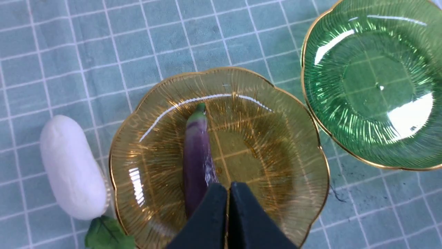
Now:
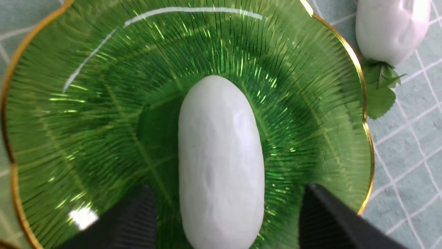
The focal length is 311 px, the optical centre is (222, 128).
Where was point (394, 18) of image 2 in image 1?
out of view
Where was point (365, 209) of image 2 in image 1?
out of view
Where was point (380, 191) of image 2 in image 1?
out of view
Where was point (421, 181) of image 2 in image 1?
out of view
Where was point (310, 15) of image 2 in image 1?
out of view
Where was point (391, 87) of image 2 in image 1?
out of view
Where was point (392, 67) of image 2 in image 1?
out of view
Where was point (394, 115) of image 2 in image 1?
out of view
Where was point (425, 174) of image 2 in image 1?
out of view
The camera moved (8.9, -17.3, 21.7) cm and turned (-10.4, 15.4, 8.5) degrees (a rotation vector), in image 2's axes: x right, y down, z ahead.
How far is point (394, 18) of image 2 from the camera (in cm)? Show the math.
Same point in image 1: out of view, so can't triangulate
Depth ≈ 25.1 cm
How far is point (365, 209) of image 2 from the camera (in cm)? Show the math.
Same point in image 1: out of view, so can't triangulate
Depth ≈ 28.1 cm
